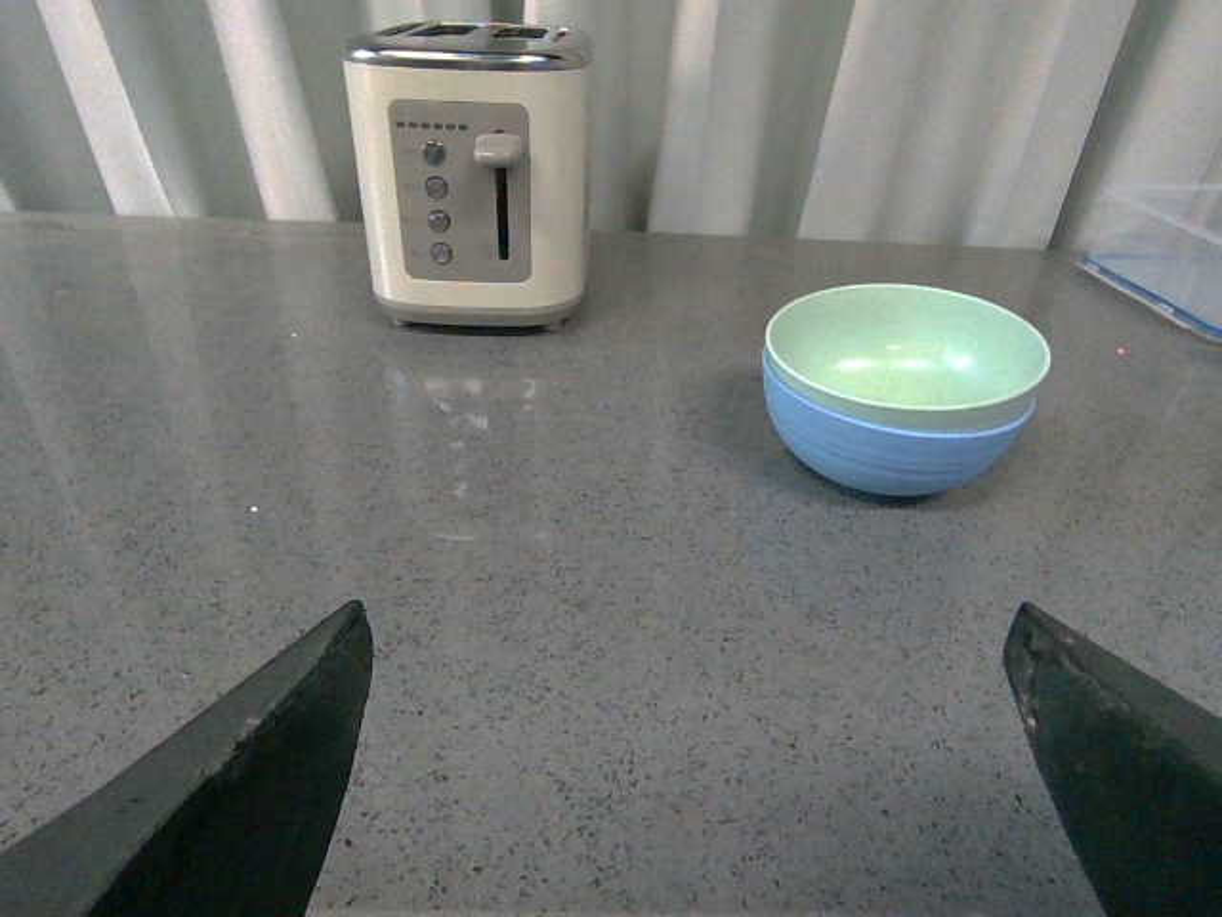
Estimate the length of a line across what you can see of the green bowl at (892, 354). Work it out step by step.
Physical size ≈ 13.1 cm
Edges: (767, 341), (1046, 372)
Size in pixels = √((1046 − 767)² + (372 − 341)²) = 281 px
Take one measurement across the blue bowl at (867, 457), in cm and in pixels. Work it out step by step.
Physical size ≈ 10.9 cm
Edges: (770, 415), (999, 454)
Size in pixels = √((999 − 770)² + (454 − 415)²) = 232 px
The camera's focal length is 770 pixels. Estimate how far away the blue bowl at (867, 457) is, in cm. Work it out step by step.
Distance = focal length × physical size ÷ size in pixels = 770 × 10.9 ÷ 232 = 36.2 cm
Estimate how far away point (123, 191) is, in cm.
75.0
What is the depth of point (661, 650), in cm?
29.6
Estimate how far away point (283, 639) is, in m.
0.293
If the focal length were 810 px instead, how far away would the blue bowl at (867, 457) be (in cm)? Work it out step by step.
Distance = focal length × physical size ÷ size in pixels = 810 × 10.9 ÷ 232 = 38.1 cm
